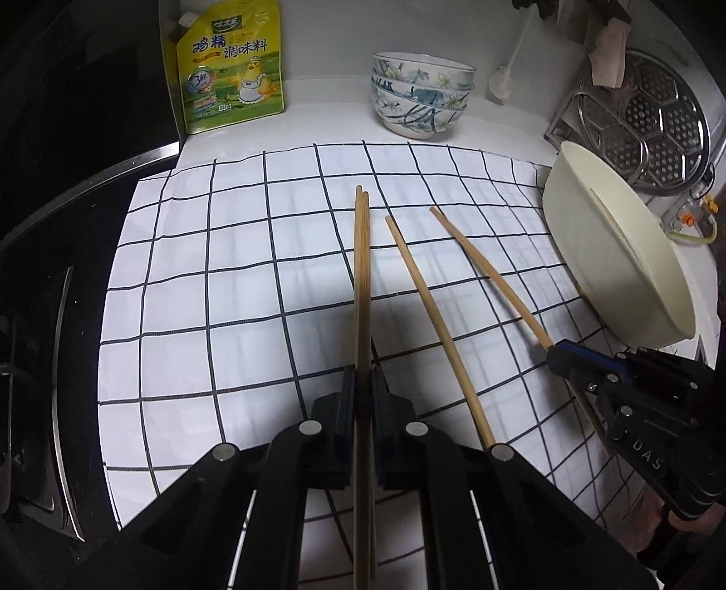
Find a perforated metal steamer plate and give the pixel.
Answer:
(654, 123)

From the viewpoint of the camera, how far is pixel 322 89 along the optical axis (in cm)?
28.5

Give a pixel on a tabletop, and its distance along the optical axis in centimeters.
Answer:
(327, 123), 27.7 centimeters

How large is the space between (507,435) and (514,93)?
53.8 cm

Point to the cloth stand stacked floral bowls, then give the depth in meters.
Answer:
(422, 100), 0.221 meters

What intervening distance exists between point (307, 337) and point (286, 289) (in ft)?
0.111

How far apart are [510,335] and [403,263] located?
3.66 inches

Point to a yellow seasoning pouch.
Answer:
(232,68)

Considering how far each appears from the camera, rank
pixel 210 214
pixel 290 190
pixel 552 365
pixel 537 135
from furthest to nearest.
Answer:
1. pixel 537 135
2. pixel 290 190
3. pixel 210 214
4. pixel 552 365

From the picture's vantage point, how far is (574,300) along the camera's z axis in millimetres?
210

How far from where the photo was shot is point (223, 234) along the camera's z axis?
0.175 metres

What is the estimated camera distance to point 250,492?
0.064 meters

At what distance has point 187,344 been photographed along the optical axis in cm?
13.6

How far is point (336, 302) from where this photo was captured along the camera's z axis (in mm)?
169

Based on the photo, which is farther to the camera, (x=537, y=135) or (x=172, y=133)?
(x=537, y=135)

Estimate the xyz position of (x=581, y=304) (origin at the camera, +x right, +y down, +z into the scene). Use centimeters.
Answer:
(21.4, 0.0, 21.0)

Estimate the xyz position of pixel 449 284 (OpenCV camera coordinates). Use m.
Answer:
(0.061, -0.014, 0.189)

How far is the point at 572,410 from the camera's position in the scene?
0.517 feet

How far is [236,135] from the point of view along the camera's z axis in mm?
247

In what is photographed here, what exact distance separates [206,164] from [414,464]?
0.863 ft

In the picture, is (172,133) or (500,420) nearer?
(500,420)
